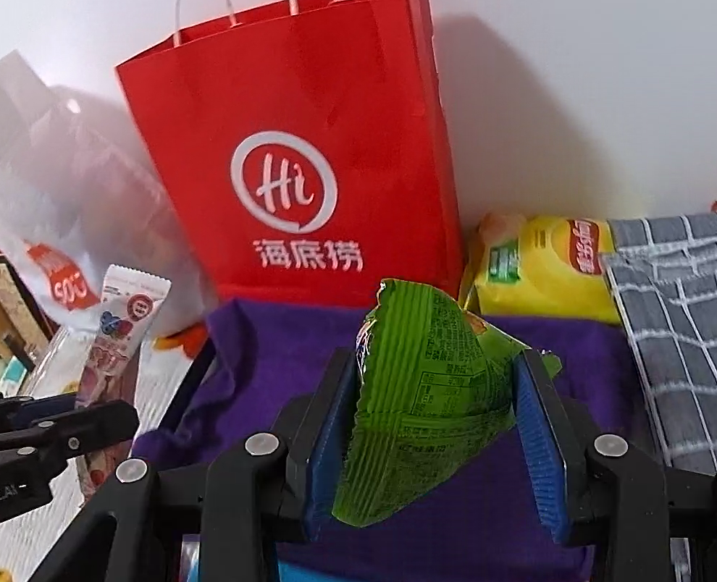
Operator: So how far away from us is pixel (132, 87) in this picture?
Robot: 277 millimetres
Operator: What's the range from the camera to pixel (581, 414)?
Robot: 82 millimetres
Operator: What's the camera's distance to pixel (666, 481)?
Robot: 62 millimetres
